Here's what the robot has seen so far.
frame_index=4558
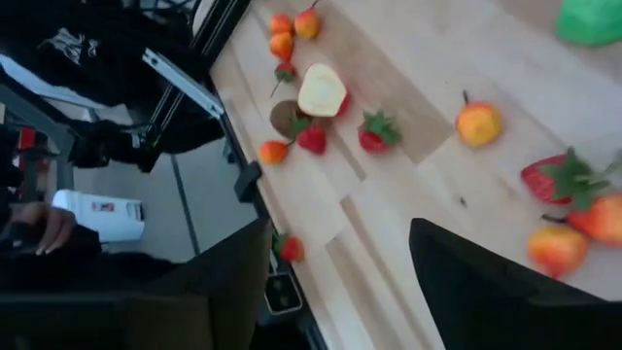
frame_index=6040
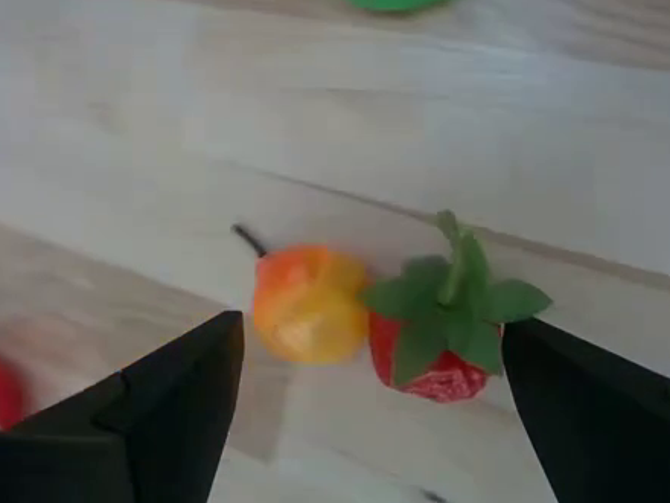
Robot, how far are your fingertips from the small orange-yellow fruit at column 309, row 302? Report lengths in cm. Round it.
2 cm.
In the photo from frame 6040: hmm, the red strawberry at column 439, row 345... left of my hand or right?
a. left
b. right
b.
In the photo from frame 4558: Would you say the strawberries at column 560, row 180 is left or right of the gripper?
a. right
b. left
a.
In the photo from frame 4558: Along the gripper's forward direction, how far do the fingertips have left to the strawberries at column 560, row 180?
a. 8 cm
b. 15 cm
a.
